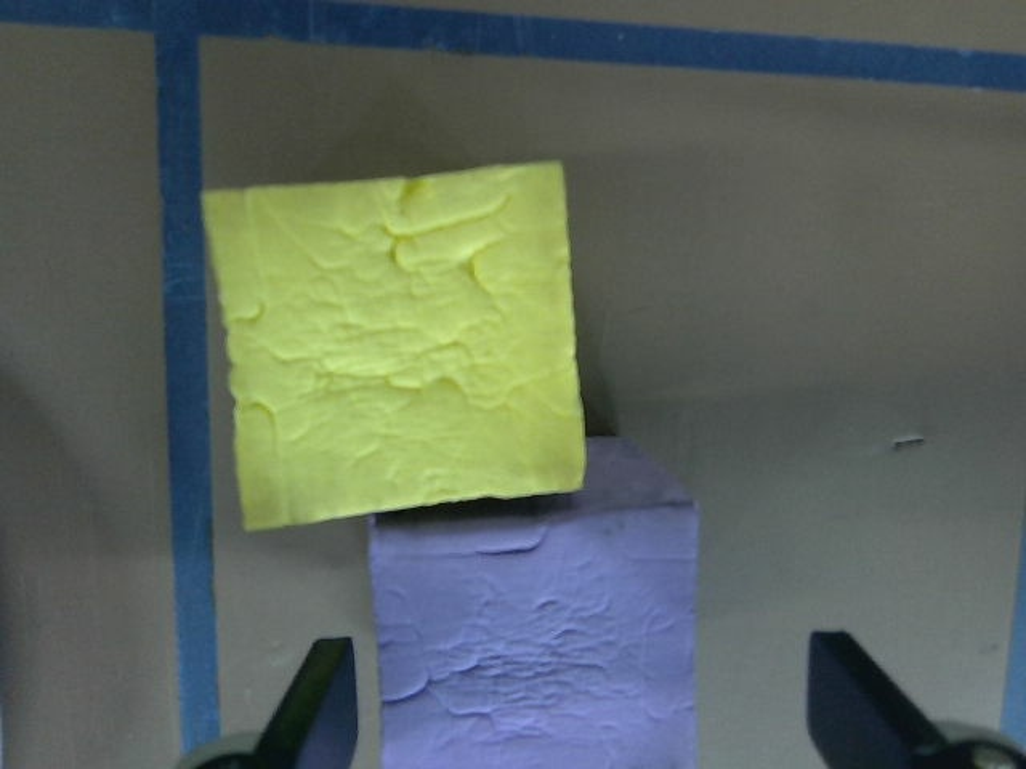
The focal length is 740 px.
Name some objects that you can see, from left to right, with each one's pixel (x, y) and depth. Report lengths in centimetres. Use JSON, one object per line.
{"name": "yellow cube", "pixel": [393, 343], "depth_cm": 12.9}
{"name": "purple cube", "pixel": [557, 632], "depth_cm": 14.1}

